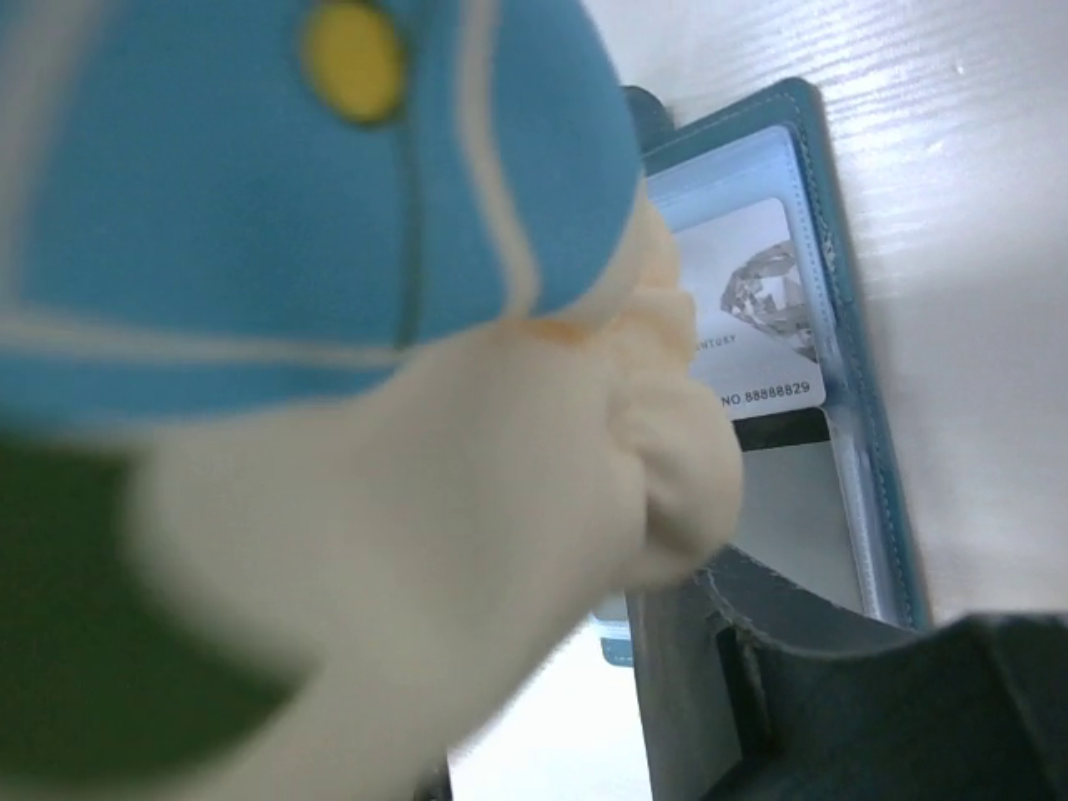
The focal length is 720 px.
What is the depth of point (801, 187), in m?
0.179
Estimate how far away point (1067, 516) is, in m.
0.160
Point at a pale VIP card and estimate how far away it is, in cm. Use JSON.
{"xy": [755, 362], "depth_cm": 19.1}
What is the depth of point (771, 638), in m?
0.067
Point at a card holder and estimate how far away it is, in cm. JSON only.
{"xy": [740, 167], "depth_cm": 18.7}
